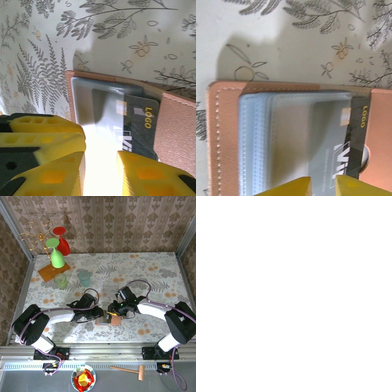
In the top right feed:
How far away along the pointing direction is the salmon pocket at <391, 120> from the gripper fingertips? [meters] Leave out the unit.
0.067

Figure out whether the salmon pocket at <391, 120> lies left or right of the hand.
right

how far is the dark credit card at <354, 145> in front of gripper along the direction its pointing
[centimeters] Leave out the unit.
3.8

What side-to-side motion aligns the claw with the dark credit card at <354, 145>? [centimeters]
right by 2.2

